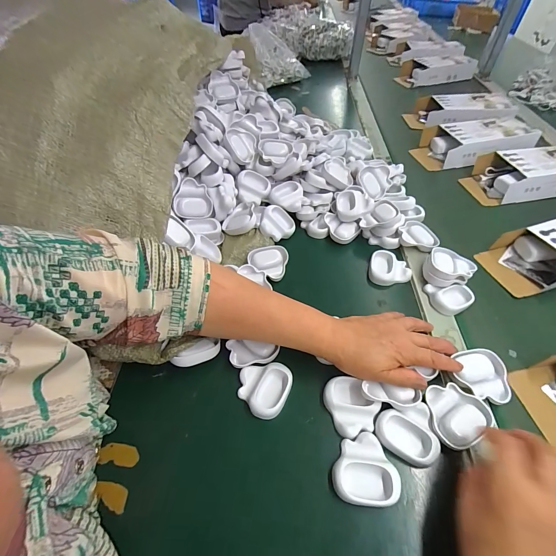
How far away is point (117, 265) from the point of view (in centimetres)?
28.5

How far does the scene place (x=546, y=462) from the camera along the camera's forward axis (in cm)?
23.5

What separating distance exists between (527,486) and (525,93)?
107.8 centimetres

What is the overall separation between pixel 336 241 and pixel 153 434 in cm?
38.1

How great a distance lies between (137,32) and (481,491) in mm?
725

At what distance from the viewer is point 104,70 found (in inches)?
16.27

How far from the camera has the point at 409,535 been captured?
27.3 cm

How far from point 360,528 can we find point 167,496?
7.24 inches

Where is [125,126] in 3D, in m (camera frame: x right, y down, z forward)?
(-0.199, -0.197, 0.393)

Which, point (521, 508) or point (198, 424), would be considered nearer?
point (521, 508)

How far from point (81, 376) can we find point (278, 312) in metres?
0.200

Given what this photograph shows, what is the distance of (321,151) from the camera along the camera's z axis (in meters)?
0.605

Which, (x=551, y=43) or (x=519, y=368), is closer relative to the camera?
(x=519, y=368)

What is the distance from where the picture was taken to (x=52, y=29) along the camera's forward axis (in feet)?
1.293

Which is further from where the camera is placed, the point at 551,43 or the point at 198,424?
the point at 551,43

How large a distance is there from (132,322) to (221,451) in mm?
164

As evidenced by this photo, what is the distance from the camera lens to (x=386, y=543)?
269 mm

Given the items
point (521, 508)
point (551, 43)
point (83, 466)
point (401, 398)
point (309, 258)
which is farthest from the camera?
point (551, 43)

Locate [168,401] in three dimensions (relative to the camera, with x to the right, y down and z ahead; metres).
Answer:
(-0.129, 0.145, 0.356)

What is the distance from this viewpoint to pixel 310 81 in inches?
39.37

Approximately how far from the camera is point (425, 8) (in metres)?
1.516

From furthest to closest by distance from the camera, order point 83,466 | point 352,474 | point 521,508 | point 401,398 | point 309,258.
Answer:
point 309,258, point 401,398, point 352,474, point 83,466, point 521,508

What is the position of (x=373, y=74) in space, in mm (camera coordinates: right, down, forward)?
(357, -760, 1128)
